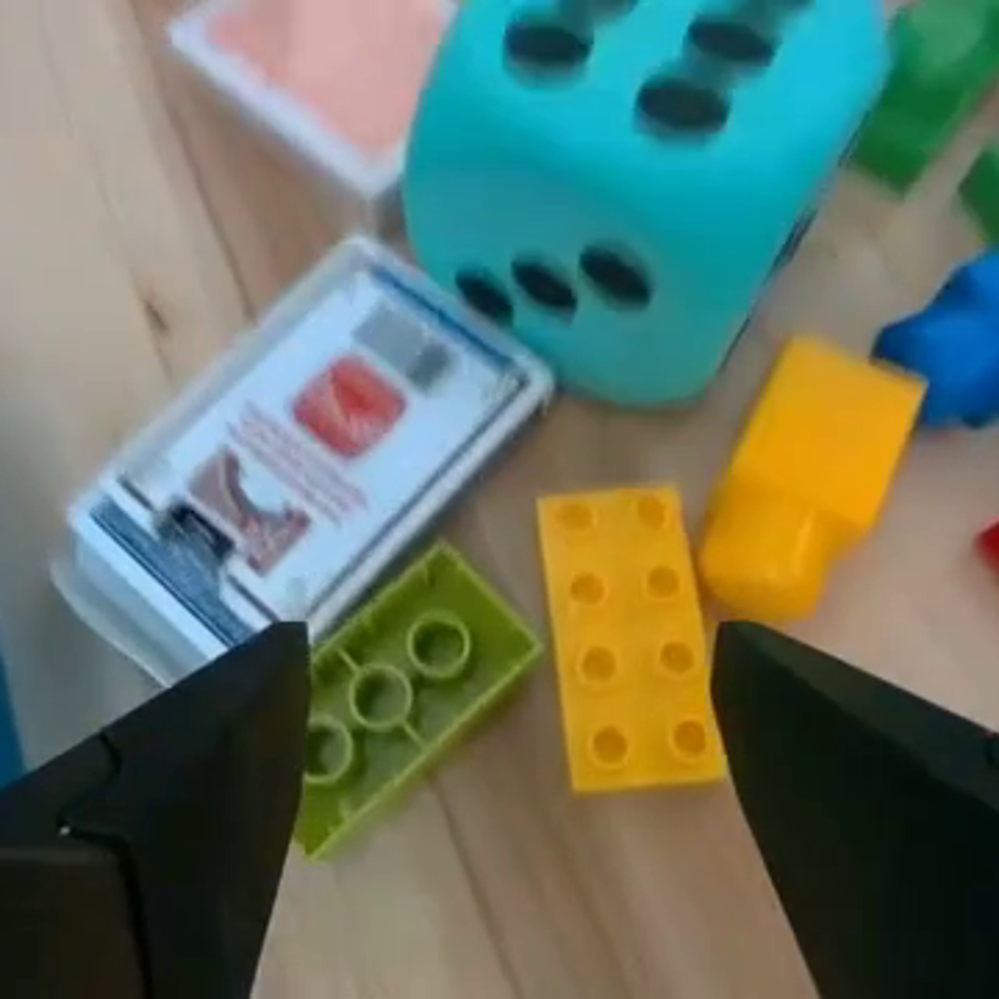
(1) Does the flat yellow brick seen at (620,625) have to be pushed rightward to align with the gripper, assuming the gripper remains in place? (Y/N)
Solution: N
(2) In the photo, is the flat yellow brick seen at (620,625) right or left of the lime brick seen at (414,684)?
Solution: right
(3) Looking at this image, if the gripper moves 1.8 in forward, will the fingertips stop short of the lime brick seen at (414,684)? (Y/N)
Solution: Y
